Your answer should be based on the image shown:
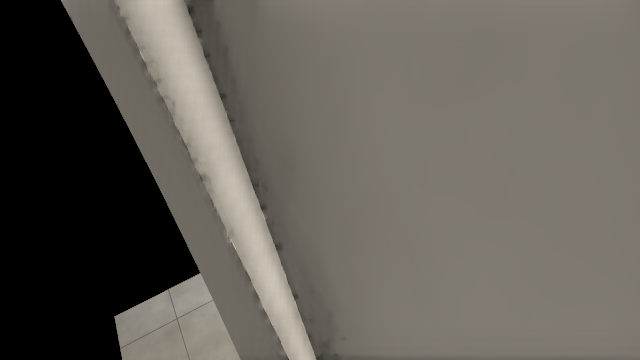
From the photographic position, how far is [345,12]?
0.561 ft

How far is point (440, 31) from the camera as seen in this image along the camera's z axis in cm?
12.3

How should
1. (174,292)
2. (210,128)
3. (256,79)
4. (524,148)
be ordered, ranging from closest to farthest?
1. (524,148)
2. (256,79)
3. (210,128)
4. (174,292)

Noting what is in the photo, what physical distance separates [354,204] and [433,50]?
154 millimetres

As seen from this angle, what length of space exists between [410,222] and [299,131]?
140 millimetres

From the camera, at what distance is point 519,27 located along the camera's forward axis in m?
0.098

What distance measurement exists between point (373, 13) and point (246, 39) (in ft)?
0.699

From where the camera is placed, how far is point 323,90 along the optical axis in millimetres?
233

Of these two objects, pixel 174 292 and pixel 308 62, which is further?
pixel 174 292

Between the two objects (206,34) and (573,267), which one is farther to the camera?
(206,34)

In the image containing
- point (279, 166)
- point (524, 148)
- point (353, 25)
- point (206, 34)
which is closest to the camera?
point (524, 148)

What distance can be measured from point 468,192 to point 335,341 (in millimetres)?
611

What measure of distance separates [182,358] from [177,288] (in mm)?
406

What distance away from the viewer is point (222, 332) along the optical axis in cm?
213.0

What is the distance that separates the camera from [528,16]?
9.4 centimetres

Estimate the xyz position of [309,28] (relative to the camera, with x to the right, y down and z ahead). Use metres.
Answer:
(-0.005, -0.075, 0.213)

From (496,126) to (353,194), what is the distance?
0.151 metres

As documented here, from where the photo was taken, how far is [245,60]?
1.251ft

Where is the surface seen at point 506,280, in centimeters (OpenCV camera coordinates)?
(6.5, 3.5, 15.0)

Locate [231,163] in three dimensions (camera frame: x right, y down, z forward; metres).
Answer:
(-0.157, -0.029, 0.757)

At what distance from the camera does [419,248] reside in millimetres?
208

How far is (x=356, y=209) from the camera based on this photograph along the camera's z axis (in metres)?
0.274
